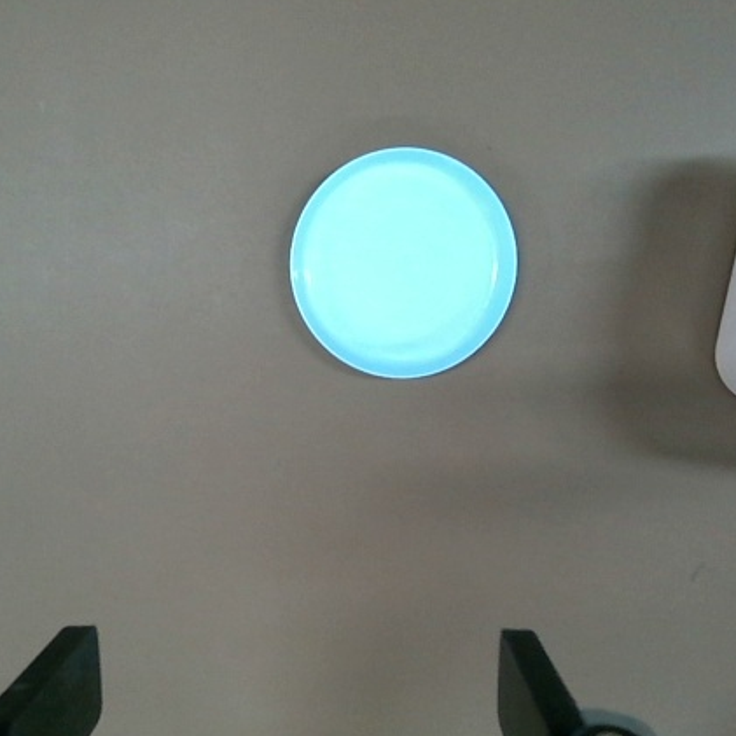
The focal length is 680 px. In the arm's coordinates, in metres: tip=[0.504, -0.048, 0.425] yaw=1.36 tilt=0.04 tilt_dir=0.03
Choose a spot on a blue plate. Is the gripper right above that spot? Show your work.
Blue plate: pixel (404, 263)
Spot straight below the gripper: (325, 421)
Gap right in the picture ≈ 0.070 m
Gap up in the picture ≈ 0.134 m
Picture right, in the arm's axes = (cos(yaw), sin(yaw)) = (cos(1.36), sin(1.36)) = (0.209, 0.978)
Picture up, in the arm's axes = (-sin(yaw), cos(yaw)) = (-0.978, 0.209)
Move = gap right * picture right + gap up * picture up = 0.070 * (0.209, 0.978) + 0.134 * (-0.978, 0.209) = (-0.116, 0.096) m
New position = tip + move = (0.504, -0.048) + (-0.116, 0.096) = (0.388, 0.048) m
Distance to move = sqrt((-0.116)^2 + 0.096^2) = 0.151 m
Lined up (within 0.02 m)? 0.151 >= 0.02, so no
